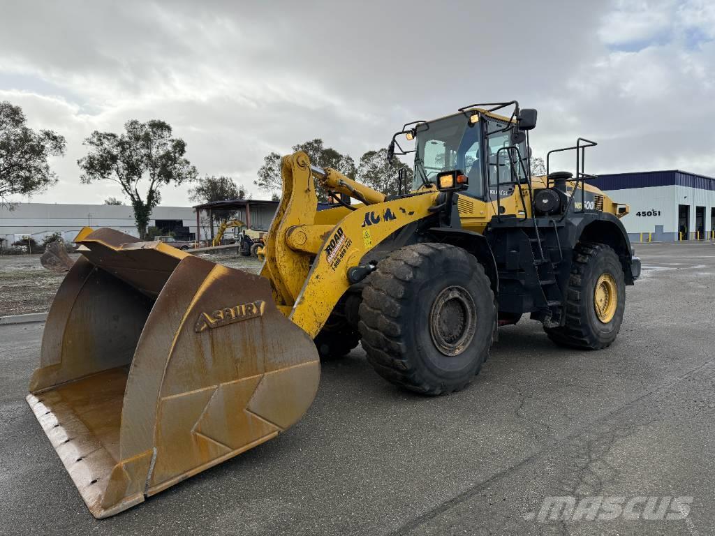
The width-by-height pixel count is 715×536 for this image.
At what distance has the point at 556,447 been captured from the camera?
312cm

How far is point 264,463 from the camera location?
294 centimetres

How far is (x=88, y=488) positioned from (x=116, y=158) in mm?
44521

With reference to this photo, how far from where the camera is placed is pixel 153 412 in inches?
96.4

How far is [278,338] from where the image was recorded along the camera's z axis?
2.95m

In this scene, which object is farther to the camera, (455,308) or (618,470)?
(455,308)

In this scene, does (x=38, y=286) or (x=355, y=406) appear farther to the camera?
(x=38, y=286)

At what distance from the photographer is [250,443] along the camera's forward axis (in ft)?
9.18

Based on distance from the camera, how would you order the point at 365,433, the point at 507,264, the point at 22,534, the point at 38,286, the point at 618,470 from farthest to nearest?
the point at 38,286
the point at 507,264
the point at 365,433
the point at 618,470
the point at 22,534

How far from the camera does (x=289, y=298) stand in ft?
13.3

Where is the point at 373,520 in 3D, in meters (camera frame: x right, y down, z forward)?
(0.08, 1.25, 2.36)

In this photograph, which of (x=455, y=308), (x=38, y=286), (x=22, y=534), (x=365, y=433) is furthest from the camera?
(x=38, y=286)

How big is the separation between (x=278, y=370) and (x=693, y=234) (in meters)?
57.8

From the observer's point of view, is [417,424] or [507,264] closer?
[417,424]

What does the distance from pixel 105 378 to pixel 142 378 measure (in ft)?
5.88

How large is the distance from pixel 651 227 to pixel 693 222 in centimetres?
700

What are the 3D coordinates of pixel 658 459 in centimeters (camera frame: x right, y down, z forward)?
(185, 118, 295)

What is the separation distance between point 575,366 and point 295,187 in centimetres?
347

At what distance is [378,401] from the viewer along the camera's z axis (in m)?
3.99

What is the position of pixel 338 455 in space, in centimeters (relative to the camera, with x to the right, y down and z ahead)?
(-12, 119, 305)

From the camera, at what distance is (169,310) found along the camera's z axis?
8.36 ft

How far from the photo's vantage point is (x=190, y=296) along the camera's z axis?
8.57ft

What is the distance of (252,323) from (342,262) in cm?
113
